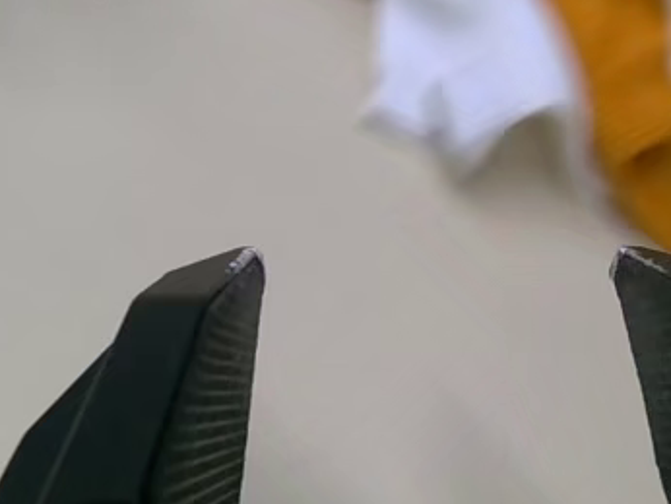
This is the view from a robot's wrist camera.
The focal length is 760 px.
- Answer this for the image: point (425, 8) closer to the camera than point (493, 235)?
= Nope.
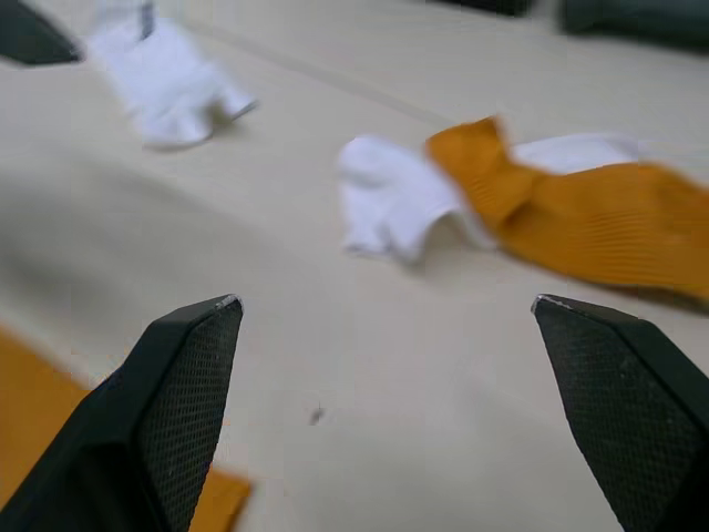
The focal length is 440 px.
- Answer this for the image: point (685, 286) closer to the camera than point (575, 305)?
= Nope.
